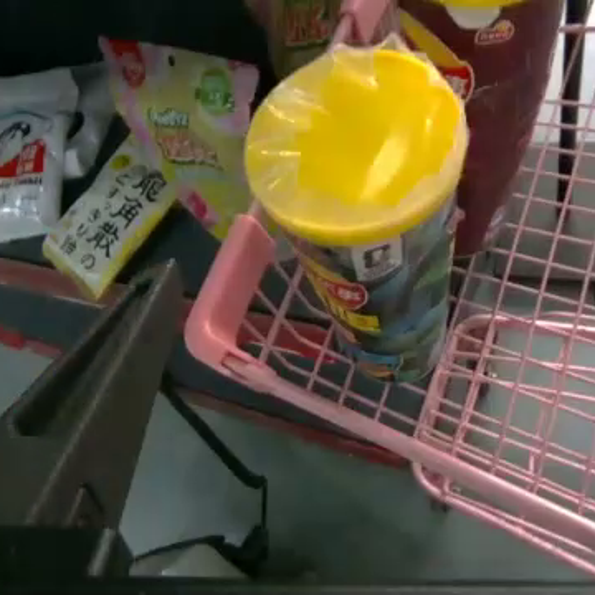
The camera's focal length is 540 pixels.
Along the camera's viewing axis, the yellow lid at x=356, y=142 is 15.7 centimetres out.
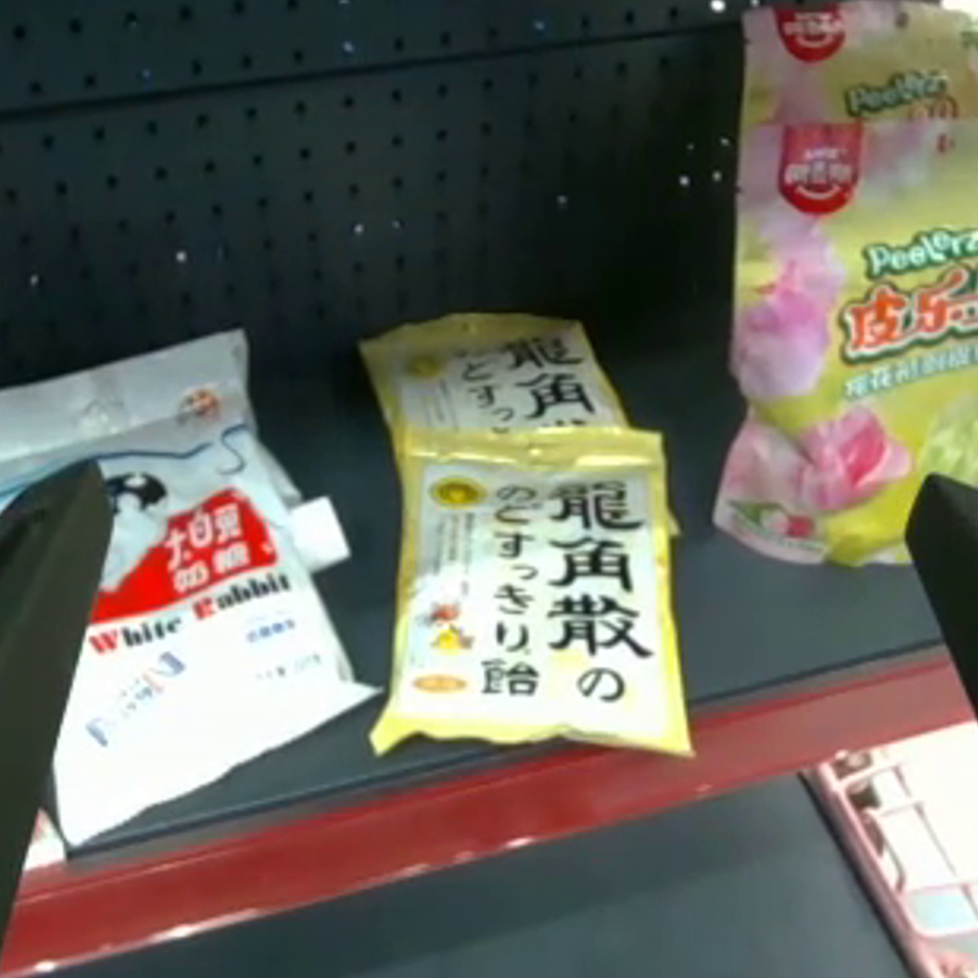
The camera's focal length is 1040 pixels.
Along the camera's viewing axis, the yellow bag at x=536, y=647 is 45.0 centimetres out.
